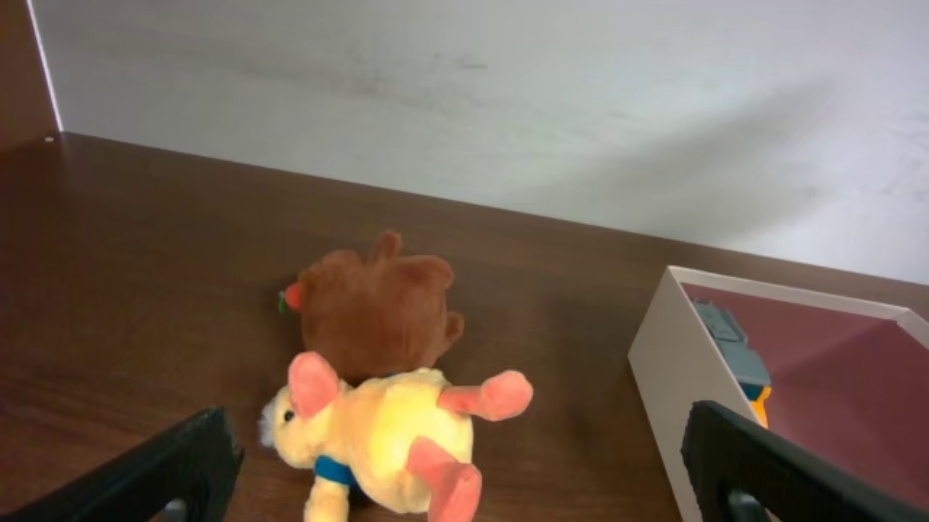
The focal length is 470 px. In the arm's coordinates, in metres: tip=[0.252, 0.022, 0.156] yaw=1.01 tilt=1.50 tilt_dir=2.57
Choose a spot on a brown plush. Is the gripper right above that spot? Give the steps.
Brown plush: pixel (379, 324)
Spot straight below the gripper: below the picture
Gap right in the picture: about -0.034 m
Gap up in the picture: about 0.165 m
Picture right, in the arm's axes = (cos(yaw), sin(yaw)) = (cos(1.01), sin(1.01)) = (0.532, 0.847)
Picture up, in the arm's axes = (-sin(yaw), cos(yaw)) = (-0.847, 0.532)
Move = gap right * picture right + gap up * picture up = -0.034 * (0.532, 0.847) + 0.165 * (-0.847, 0.532) = (-0.158, 0.059) m
Target = tip + move = (0.252, 0.022) + (-0.158, 0.059) = (0.094, 0.081) m
Distance to move = sqrt((-0.158)^2 + 0.059^2) = 0.169 m
Lined up (within 0.02 m)? 0.169 >= 0.02, so no
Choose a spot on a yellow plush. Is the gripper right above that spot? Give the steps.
Yellow plush: pixel (379, 434)
Spot straight below the gripper: below the picture
Gap right in the picture: about -0.021 m
Gap up in the picture: about 0.084 m
Picture right, in the arm's axes = (cos(yaw), sin(yaw)) = (cos(1.01), sin(1.01)) = (0.532, 0.847)
Picture up, in the arm's axes = (-sin(yaw), cos(yaw)) = (-0.847, 0.532)
Move = gap right * picture right + gap up * picture up = -0.021 * (0.532, 0.847) + 0.084 * (-0.847, 0.532) = (-0.082, 0.027) m
Target = tip + move = (0.252, 0.022) + (-0.082, 0.027) = (0.170, 0.049) m
Distance to move = sqrt((-0.082)^2 + 0.027^2) = 0.086 m
Lined up (within 0.02 m)? 0.086 >= 0.02, so no
